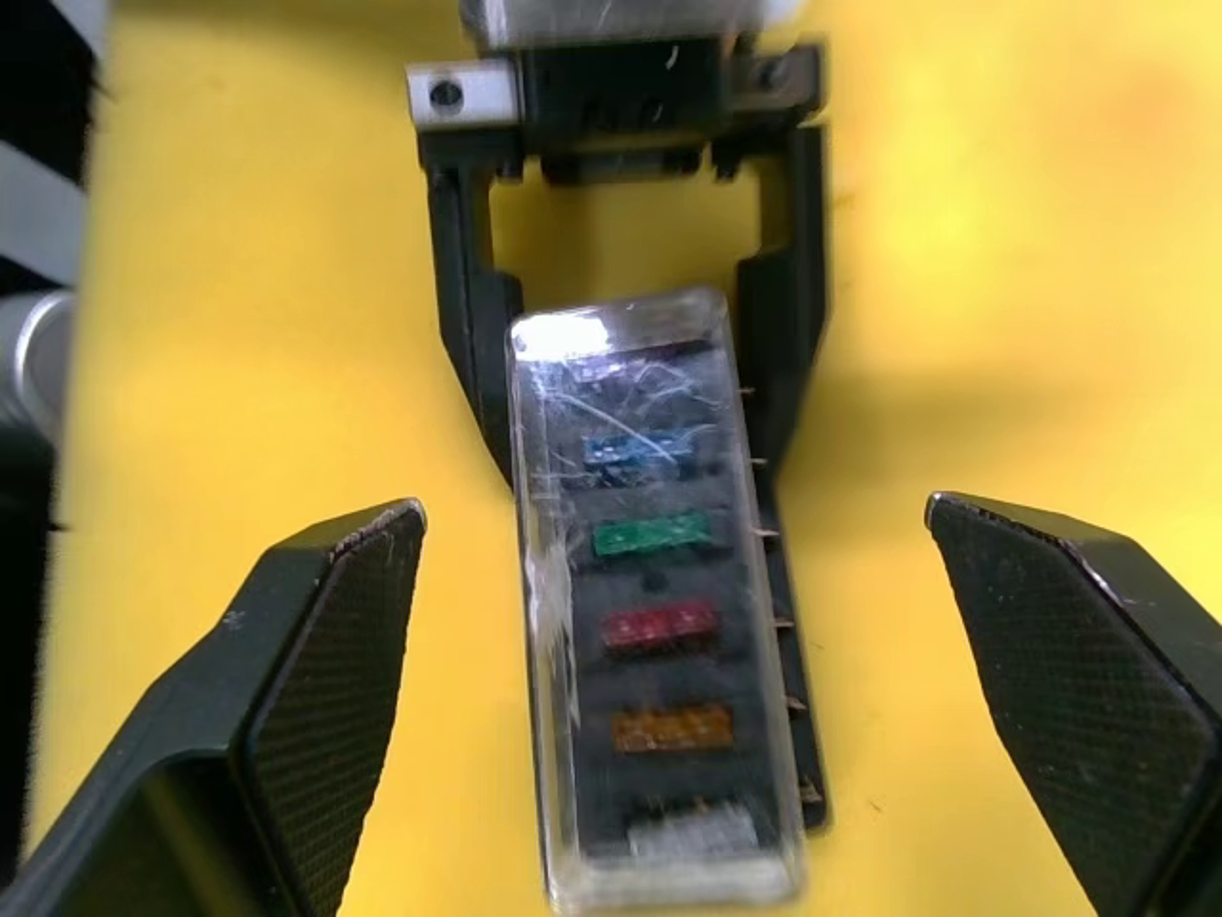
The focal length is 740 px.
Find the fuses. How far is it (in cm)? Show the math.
Pixel: (652, 533)
Opposite edges: (595, 543), (705, 527)
Size in the image = √((705 - 595)² + (543 - 527)²) = 111 px
Real size ≈ 1.9 cm
Distance = focal length · real size / size in the image = 740 · 1.9 / 111 = 12.7 cm
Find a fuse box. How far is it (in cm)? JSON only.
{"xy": [659, 633], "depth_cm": 12.4}
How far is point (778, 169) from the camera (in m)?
0.153
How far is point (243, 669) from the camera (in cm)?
6.1
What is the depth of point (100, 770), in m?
0.055
